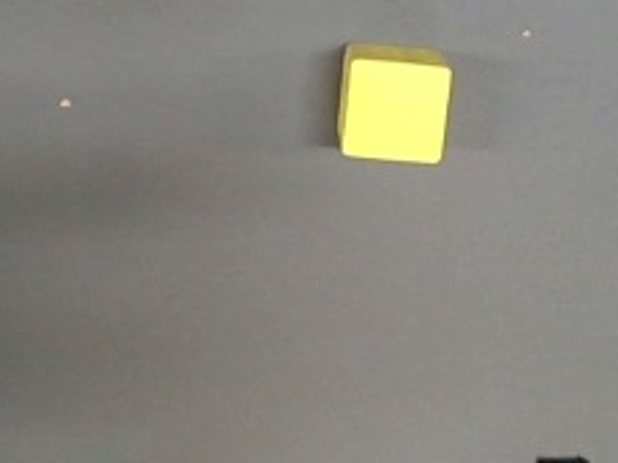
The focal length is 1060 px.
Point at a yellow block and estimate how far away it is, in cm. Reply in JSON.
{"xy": [393, 107], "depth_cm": 51.8}
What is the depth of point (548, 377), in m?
0.600
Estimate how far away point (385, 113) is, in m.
0.519
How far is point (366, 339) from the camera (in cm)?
59.5
